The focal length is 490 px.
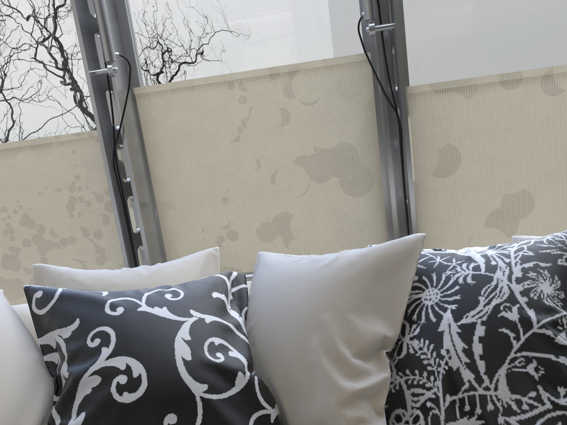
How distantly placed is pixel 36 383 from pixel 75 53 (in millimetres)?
2246

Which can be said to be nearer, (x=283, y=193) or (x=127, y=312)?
(x=127, y=312)

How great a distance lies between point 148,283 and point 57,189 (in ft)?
5.68

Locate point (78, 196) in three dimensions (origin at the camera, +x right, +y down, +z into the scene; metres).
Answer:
(-1.21, -0.10, 2.90)

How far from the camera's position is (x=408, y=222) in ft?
8.18

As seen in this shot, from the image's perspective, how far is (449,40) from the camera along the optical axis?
253 cm

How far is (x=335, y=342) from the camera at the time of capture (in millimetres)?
1127

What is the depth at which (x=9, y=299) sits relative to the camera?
122 inches

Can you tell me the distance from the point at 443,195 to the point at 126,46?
1.92 metres

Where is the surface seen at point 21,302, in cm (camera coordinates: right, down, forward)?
(-166, 57, 310)

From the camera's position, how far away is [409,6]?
2517mm

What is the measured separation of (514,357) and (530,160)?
1804mm

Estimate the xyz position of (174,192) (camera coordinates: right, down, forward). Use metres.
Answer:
(-0.63, -0.12, 2.82)

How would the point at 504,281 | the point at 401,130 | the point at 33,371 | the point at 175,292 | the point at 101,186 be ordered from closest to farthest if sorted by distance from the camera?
the point at 33,371, the point at 504,281, the point at 175,292, the point at 401,130, the point at 101,186

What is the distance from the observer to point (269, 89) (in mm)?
2623

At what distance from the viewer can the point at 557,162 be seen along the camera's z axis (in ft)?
8.30

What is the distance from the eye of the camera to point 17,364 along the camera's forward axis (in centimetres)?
103

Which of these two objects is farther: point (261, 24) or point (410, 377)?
point (261, 24)

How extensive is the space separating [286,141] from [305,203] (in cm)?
36

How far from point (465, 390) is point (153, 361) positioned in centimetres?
67

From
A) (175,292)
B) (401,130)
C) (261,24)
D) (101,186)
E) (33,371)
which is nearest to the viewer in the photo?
(33,371)

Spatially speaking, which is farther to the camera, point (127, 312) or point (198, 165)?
point (198, 165)

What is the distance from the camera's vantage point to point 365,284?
3.96ft
